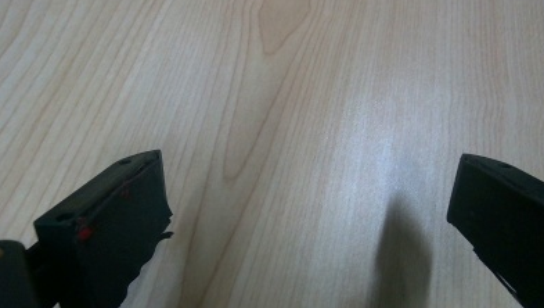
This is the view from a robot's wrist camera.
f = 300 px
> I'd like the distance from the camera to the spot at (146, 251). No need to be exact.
77 millimetres.
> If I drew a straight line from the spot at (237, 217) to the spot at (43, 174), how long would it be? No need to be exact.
73 millimetres.
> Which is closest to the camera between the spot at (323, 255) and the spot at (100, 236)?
The spot at (100, 236).
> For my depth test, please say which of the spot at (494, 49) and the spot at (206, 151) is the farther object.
The spot at (494, 49).
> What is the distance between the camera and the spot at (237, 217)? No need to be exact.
108 millimetres.
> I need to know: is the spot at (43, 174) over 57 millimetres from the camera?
Yes.
